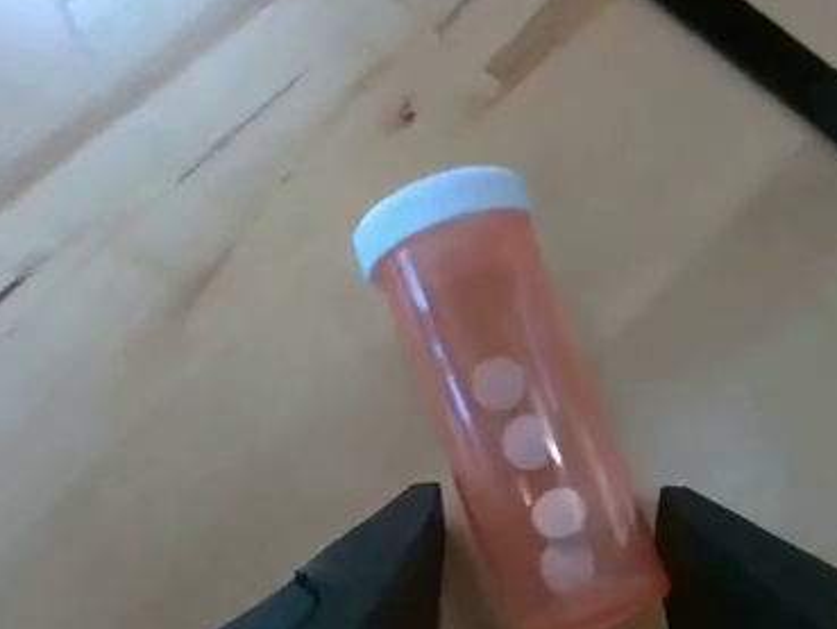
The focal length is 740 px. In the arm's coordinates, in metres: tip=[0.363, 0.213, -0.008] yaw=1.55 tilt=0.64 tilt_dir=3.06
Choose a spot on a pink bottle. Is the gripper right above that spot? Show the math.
Pink bottle: at (502, 430)
Where the gripper would land: (562, 522)
Offset right in the image ~ -0.009 m
Offset up in the image ~ 0.011 m
Image right, in the arm's axes = (cos(yaw), sin(yaw)) = (cos(1.55), sin(1.55)) = (0.021, 1.000)
Image up, in the arm's axes = (-sin(yaw), cos(yaw)) = (-1.000, 0.021)
Move = offset right * image right + offset up * image up = -0.009 * (0.021, 1.000) + 0.011 * (-1.000, 0.021) = (-0.011, -0.009) m
Target = tip + move = (0.363, 0.213) + (-0.011, -0.009) = (0.352, 0.204) m
Length of the move = sqrt((-0.011)**2 + (-0.009)**2) = 0.014 m
Lined up (within 0.02 m)? 0.014 < 0.02, so yes
